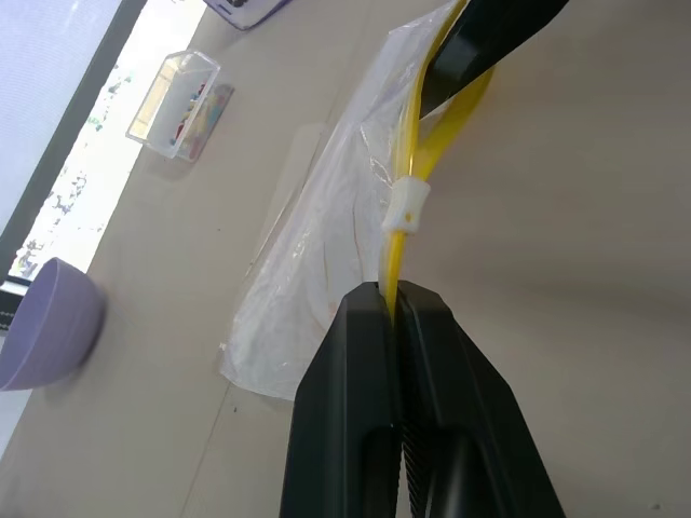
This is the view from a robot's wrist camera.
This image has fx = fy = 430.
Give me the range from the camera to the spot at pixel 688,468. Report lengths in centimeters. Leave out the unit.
9.3

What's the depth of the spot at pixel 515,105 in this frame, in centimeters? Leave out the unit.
15.9

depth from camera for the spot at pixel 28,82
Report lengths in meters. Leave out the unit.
0.592

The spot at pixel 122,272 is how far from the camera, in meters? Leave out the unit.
0.429

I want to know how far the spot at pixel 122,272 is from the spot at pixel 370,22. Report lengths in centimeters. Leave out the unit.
33.4

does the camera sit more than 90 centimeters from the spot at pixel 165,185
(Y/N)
N

